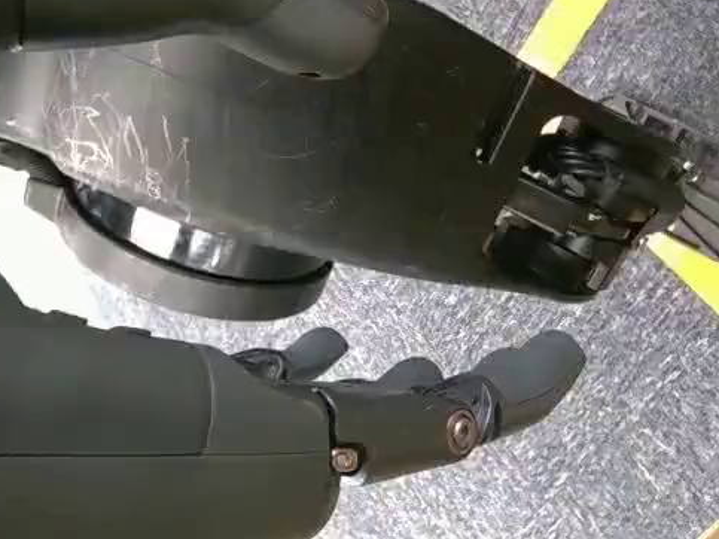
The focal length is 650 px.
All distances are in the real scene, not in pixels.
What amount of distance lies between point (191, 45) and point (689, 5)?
0.661 m

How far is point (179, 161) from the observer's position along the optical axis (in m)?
0.238

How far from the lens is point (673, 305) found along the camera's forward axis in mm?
709

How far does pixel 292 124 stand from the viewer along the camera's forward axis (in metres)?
0.238

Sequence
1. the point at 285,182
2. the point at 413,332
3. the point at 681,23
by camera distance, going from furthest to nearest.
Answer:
the point at 413,332
the point at 681,23
the point at 285,182

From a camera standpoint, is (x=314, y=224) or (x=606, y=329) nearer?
(x=314, y=224)

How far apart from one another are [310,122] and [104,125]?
7.2 centimetres

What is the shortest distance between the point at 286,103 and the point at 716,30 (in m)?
0.625

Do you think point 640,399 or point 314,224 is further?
point 640,399

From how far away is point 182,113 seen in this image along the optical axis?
0.232m

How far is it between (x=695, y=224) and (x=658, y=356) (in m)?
0.163

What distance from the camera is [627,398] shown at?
0.757m

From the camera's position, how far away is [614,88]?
75.6cm

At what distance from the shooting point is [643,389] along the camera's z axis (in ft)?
2.432

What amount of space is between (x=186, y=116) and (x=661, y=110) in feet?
2.105

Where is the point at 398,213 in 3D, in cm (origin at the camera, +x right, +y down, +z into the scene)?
(1.6, -2.3, 26.7)

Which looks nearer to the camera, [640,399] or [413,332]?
[640,399]

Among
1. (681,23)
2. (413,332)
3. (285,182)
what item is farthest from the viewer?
(413,332)

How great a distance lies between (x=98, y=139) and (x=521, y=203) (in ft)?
0.562

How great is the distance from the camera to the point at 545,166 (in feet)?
0.978

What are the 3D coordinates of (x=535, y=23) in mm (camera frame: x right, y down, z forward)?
(233, -325, 841)

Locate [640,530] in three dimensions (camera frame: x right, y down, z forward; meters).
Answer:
(0.343, 0.318, 0.753)

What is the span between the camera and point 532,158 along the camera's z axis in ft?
0.982
